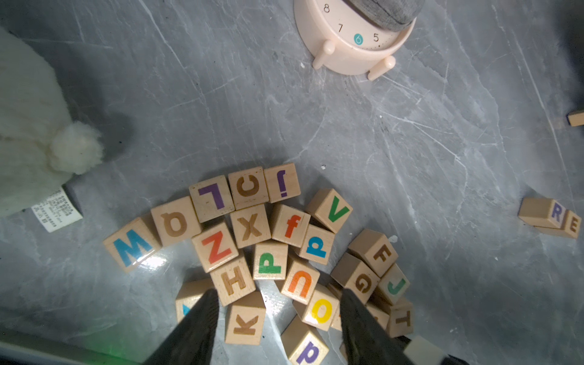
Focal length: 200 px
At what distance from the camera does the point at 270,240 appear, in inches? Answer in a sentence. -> The distance from the camera to the point at 270,240 is 7.1 inches.
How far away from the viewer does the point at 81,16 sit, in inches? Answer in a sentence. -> The depth of the point at 81,16 is 6.6 inches.
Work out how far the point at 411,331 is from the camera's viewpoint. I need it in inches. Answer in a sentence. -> In this image, the depth of the point at 411,331 is roughly 8.3 inches.
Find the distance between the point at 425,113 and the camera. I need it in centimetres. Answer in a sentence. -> The distance between the lens and the point at 425,113 is 25.7 centimetres.
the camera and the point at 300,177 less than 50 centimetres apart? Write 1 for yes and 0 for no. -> 1
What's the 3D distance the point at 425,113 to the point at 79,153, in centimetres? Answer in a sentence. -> Measured point to point, the point at 425,113 and the point at 79,153 are 34.3 centimetres apart.
